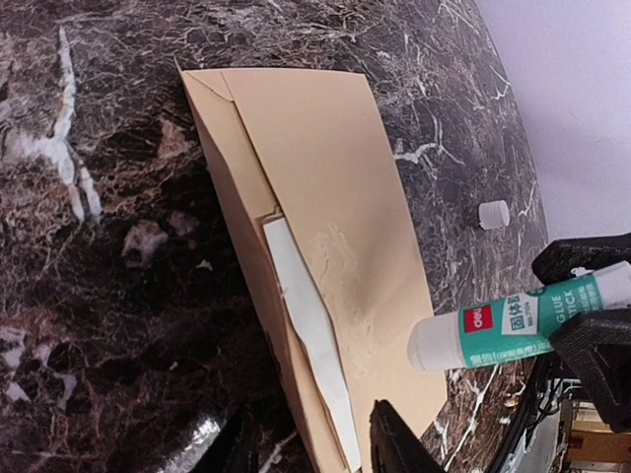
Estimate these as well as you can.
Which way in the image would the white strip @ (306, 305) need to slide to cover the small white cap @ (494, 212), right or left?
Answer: right
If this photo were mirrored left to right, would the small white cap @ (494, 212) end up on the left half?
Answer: yes
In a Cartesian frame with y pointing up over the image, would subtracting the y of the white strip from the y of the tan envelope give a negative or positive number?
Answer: positive
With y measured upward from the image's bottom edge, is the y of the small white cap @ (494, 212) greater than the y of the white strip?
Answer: yes
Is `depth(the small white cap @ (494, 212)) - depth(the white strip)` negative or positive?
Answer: positive
